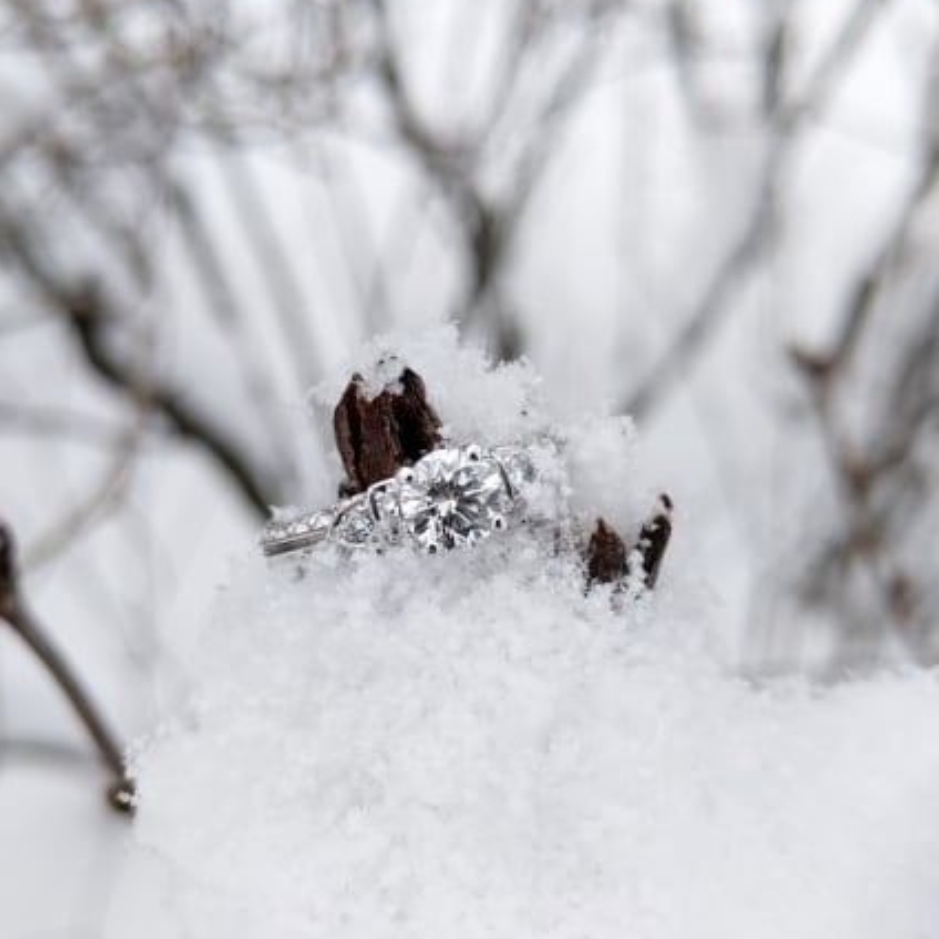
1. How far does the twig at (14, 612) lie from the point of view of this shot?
6.1 inches.
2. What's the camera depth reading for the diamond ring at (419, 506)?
5.0 inches.
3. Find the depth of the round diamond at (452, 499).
5.0 inches.
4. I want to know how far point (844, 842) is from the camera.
4.8 inches.
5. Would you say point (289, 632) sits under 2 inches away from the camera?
No.
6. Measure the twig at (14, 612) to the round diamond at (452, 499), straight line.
1.7 inches.
